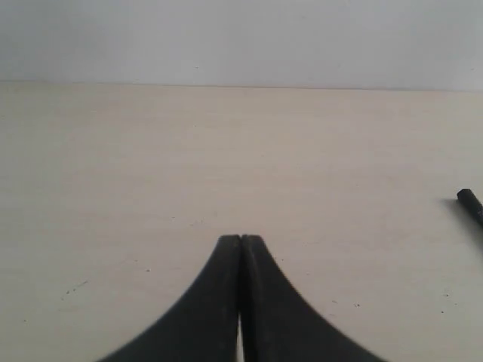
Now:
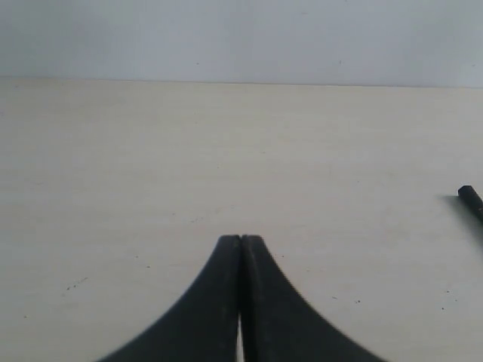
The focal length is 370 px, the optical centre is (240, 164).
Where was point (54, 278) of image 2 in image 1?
[53, 282]
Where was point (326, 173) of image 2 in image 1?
[325, 176]
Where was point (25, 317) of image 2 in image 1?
[24, 320]
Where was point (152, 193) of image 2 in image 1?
[152, 197]
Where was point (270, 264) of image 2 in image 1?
on the gripper
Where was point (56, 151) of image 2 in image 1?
[56, 155]
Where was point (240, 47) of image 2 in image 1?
[239, 52]
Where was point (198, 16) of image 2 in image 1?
[198, 21]
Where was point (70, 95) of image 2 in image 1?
[70, 99]
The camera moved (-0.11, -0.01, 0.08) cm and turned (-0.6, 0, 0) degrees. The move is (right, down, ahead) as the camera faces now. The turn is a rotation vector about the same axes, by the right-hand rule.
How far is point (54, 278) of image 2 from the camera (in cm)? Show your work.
In image 1: (53, 282)
Lens distortion: small
Without the rotation = (53, 282) rotated by (0.6, 0, 0) degrees = (54, 278)
Parallax in x = 54 - 54 = 0 px, too small to triangulate
Depth by eye: about 31.7 cm
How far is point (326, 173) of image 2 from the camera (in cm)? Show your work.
In image 1: (325, 176)
Lens distortion: small
Without the rotation = (325, 176) rotated by (0.6, 0, 0) degrees = (325, 172)
Parallax in x = 325 - 326 = -1 px, too small to triangulate
Depth by eye: about 45.3 cm
